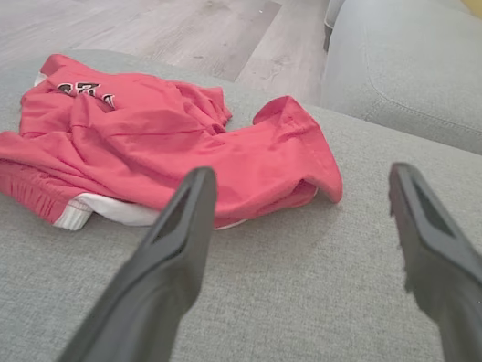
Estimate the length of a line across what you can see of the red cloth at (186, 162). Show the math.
Physical size ≈ 21.1 cm
Edges: (18, 131), (341, 191)
Apparent size = sqrt((341 - 18)^2 + (191 - 131)^2) = 329 px
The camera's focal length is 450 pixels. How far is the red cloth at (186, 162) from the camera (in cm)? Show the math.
Distance = focal length * physical size / apparent size = 450 * 21.1 / 329 = 28.9 cm
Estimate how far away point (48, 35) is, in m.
1.308
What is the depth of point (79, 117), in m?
0.287
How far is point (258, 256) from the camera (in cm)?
27.0
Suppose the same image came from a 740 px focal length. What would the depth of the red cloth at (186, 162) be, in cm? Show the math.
Distance = focal length * physical size / apparent size = 740 * 21.1 / 329 = 47.5 cm
